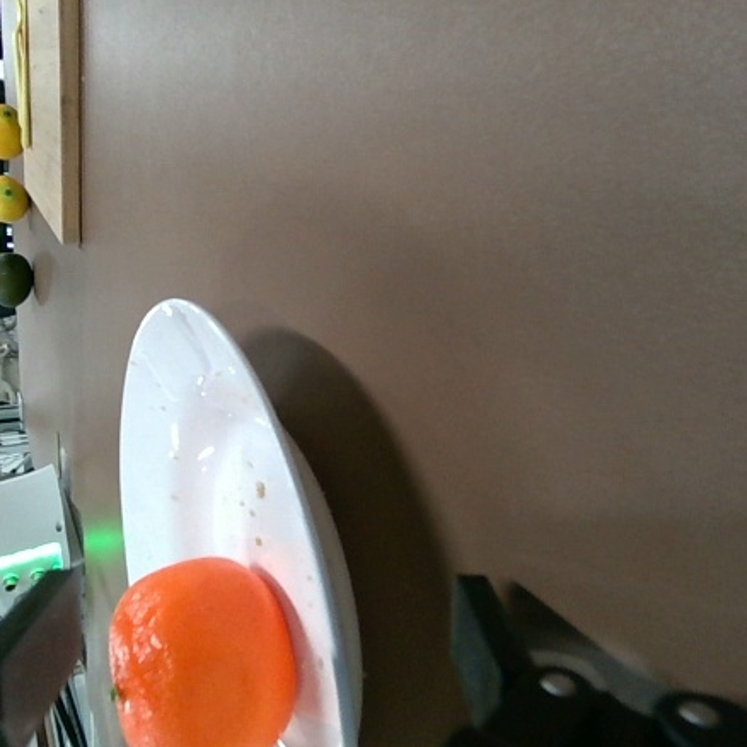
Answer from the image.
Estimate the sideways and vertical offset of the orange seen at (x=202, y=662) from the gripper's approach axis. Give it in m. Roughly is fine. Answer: left: 0.02 m, then down: 0.04 m
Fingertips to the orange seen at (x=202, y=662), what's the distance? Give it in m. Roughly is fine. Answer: 0.06 m
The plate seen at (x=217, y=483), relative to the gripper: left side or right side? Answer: left
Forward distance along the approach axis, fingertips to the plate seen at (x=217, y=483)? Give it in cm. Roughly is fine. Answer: 11 cm
